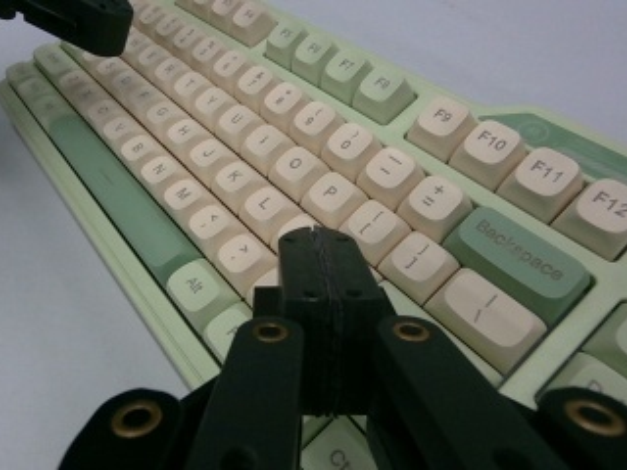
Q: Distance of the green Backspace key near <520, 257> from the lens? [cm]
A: 12.4 cm
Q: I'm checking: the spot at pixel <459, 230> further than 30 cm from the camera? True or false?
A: False
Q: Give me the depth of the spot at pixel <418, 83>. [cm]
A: 17.3 cm
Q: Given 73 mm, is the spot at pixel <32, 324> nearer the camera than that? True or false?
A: False
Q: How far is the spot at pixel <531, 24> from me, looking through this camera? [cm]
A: 23.0 cm
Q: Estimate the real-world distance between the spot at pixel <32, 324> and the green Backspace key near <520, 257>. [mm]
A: 186 mm
